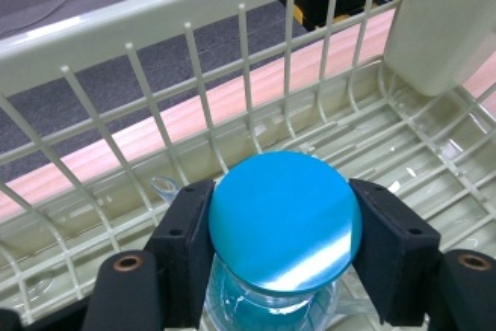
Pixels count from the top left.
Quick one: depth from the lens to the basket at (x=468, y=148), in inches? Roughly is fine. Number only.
10

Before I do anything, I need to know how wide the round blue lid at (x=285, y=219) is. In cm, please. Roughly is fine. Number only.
4

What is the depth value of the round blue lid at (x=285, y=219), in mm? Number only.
77

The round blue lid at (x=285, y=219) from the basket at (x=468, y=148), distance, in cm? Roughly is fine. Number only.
23

